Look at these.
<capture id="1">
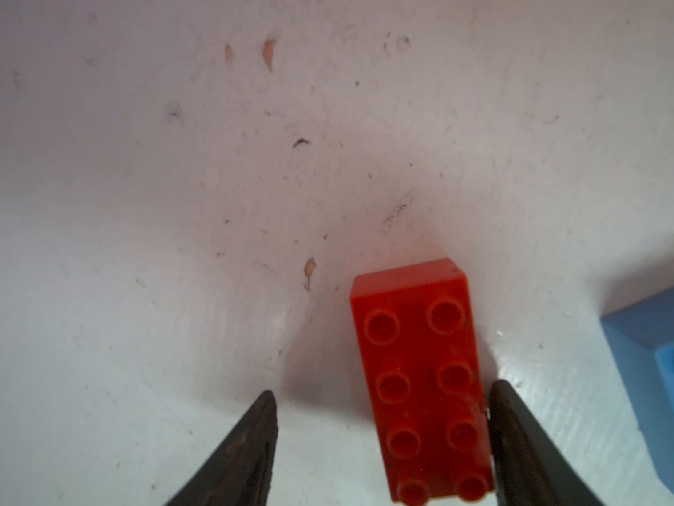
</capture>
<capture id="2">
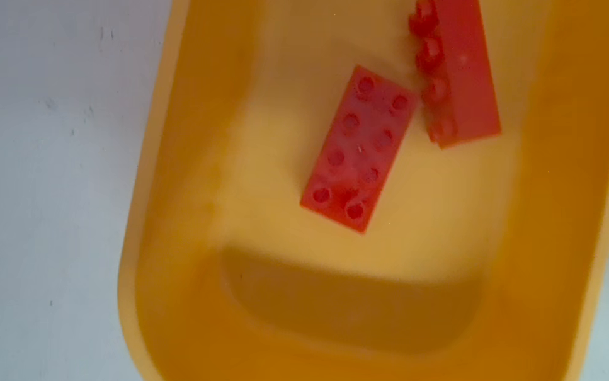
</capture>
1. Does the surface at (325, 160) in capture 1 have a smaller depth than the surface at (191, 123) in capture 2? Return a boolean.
True
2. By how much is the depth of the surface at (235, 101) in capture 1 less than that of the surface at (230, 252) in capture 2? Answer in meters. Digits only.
0.119
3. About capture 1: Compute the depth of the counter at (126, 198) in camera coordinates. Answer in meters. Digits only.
0.101
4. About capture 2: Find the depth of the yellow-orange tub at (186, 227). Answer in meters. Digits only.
0.180
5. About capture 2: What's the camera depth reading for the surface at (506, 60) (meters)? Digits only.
0.200
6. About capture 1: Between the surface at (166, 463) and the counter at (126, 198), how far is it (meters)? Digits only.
0.099
